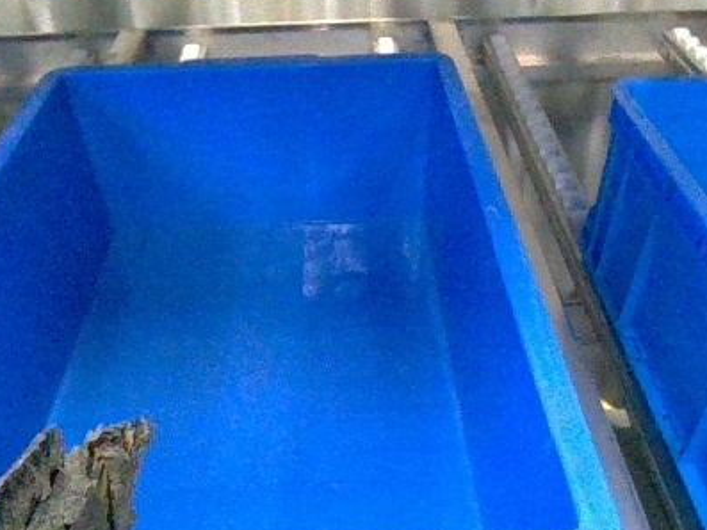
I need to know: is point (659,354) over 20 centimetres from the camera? yes
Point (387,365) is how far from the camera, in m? 0.587 metres
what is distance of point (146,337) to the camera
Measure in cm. 62.1 centimetres
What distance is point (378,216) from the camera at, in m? 0.755 metres
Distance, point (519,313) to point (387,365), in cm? 20.8 centimetres
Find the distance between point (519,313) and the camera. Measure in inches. 15.6 inches
